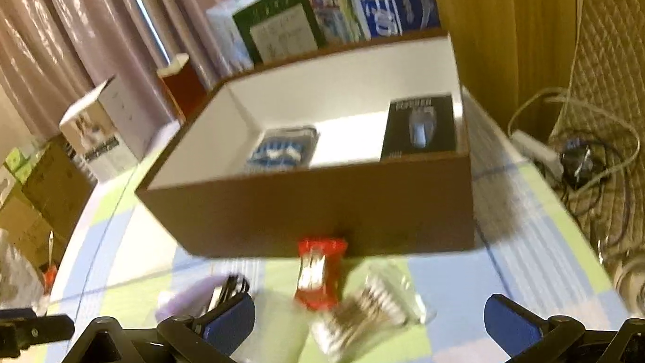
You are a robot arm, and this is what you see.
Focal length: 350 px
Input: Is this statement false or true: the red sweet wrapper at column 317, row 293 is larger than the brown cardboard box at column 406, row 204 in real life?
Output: false
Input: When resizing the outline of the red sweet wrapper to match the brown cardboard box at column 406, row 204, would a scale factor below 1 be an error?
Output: yes
